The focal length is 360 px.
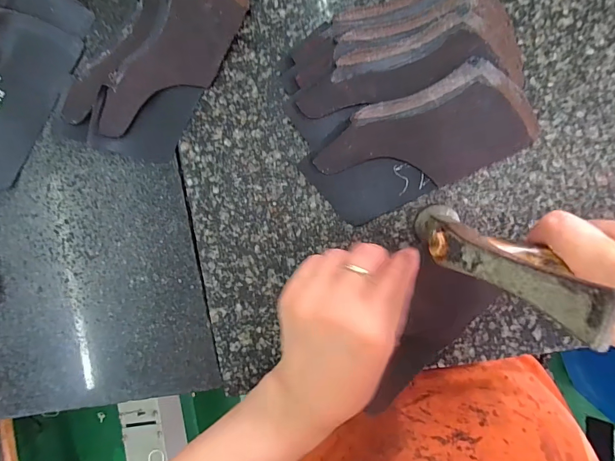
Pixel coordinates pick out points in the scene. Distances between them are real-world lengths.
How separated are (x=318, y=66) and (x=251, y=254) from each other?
0.154 meters

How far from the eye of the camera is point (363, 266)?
228 millimetres

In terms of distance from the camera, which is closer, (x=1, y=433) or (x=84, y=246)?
(x=84, y=246)

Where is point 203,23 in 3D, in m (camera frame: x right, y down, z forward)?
(-0.086, -0.169, 0.280)

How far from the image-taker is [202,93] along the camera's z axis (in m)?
0.287

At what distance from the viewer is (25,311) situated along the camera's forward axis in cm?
31.7

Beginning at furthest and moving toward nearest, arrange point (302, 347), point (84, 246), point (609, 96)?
1. point (84, 246)
2. point (609, 96)
3. point (302, 347)

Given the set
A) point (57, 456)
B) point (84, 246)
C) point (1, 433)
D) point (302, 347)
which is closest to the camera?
point (302, 347)

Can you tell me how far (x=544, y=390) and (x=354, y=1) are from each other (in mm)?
403

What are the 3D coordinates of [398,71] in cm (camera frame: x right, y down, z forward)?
(6.5, -11.7, 26.2)

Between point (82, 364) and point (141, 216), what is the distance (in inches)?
5.63

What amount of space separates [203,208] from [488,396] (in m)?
0.314

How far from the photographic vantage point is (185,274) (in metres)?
0.297

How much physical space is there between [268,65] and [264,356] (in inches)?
9.22

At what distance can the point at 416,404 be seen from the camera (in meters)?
0.357

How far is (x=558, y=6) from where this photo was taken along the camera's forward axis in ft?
0.849

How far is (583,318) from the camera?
0.453ft

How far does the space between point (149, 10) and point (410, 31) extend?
8.28 inches

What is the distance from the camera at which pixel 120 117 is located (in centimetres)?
28.4

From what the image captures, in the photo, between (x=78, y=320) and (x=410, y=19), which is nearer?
(x=410, y=19)

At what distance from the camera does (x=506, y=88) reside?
255mm

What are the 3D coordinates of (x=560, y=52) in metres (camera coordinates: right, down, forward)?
(0.178, -0.127, 0.260)

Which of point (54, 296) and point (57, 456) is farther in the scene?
point (57, 456)
